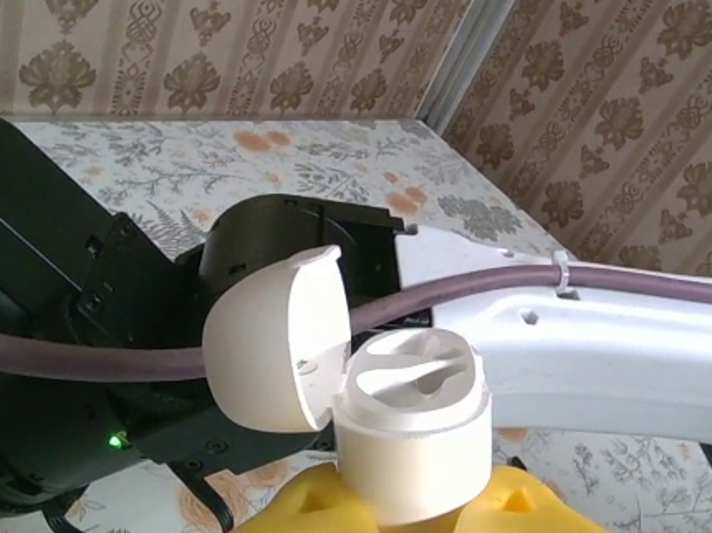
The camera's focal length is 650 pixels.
the point at <365, 280> camera distance: 205 mm.
depth of the case at <406, 431>: 75 mm.
estimated 3D distance, the point at <186, 268> to the case at <406, 431>: 178 mm.
the point at <684, 212> distance from lens: 788 mm.
